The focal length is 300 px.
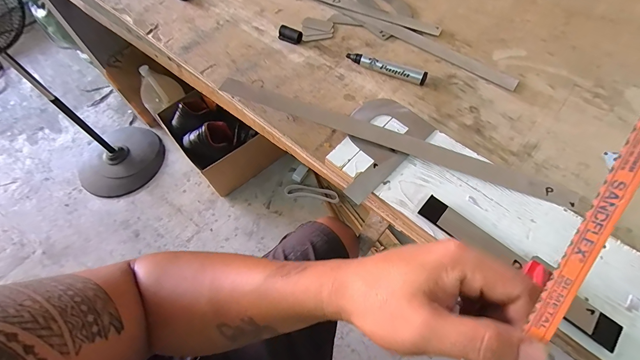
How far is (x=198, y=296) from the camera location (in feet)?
0.879

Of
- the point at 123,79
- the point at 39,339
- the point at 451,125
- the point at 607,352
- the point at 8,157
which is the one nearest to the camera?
the point at 39,339

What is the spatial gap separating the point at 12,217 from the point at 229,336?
1493 mm

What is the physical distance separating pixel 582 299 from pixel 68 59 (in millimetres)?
2083

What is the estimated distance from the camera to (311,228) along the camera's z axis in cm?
56.4

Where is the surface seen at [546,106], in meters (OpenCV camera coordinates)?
(0.304, -0.098, 0.408)

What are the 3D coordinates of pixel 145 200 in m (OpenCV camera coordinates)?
(-0.693, 0.080, 1.213)

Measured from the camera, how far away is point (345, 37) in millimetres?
475

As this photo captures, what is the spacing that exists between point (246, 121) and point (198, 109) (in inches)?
25.75

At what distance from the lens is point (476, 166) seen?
1.137 feet

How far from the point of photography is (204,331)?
0.268 m

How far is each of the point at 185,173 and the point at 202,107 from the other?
0.994ft

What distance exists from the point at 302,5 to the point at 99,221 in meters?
1.142

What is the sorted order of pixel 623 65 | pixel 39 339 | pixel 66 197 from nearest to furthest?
pixel 39 339 → pixel 623 65 → pixel 66 197

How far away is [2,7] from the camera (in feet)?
5.709

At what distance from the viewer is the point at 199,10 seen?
0.512 m

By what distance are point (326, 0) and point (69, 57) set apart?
1.667 metres

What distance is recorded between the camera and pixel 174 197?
1222mm

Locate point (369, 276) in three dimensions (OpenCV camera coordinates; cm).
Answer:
(3.5, 6.7, 20.9)

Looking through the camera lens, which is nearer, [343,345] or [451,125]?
[451,125]

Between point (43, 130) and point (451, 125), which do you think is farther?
point (43, 130)

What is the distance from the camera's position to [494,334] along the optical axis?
0.158m

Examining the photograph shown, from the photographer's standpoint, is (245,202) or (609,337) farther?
(245,202)
